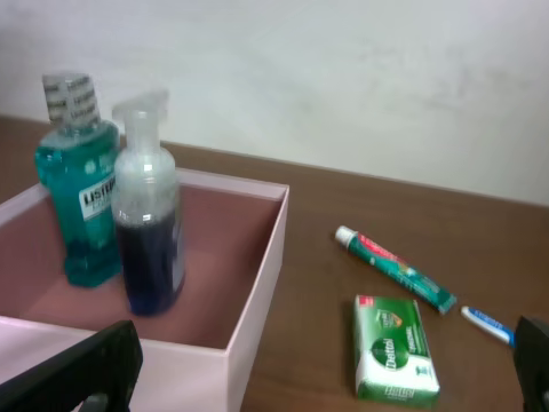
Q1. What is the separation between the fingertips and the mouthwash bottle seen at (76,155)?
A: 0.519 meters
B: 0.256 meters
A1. B

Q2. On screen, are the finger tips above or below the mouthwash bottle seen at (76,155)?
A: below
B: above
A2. A

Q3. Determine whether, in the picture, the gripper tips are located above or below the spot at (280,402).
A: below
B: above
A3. B

